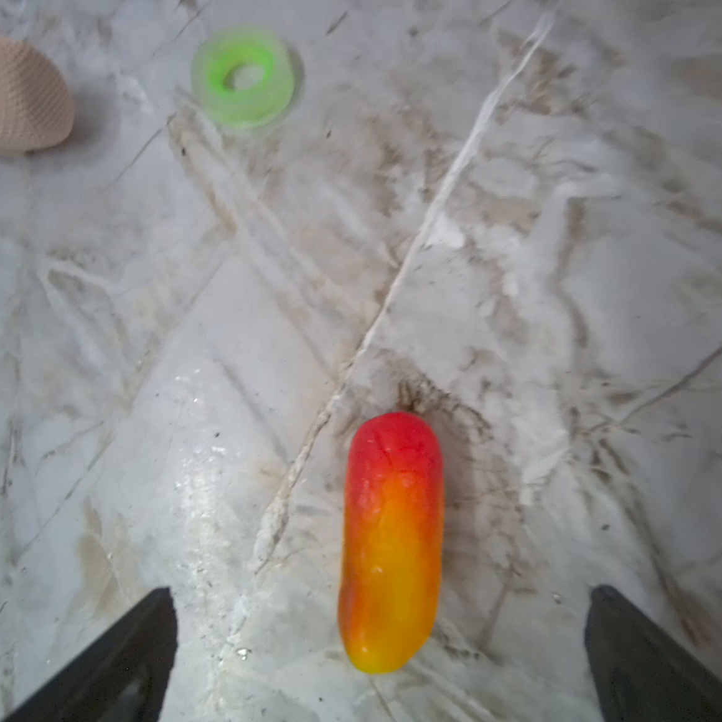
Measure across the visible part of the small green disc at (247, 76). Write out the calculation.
Physical size ≈ 5.3 cm
Edges: (194, 92), (291, 64)
Apparent size = sqrt((291 - 194)^2 + (92 - 64)^2) = 101 px
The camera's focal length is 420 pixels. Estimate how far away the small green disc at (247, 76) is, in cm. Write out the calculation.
Distance = focal length * physical size / apparent size = 420 * 5.3 / 101 = 22.0 cm
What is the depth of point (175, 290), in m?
0.20
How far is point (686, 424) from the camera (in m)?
0.18
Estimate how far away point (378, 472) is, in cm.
14.5
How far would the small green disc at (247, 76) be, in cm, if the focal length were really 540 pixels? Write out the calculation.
Distance = focal length * physical size / apparent size = 540 * 5.3 / 101 = 28.3 cm
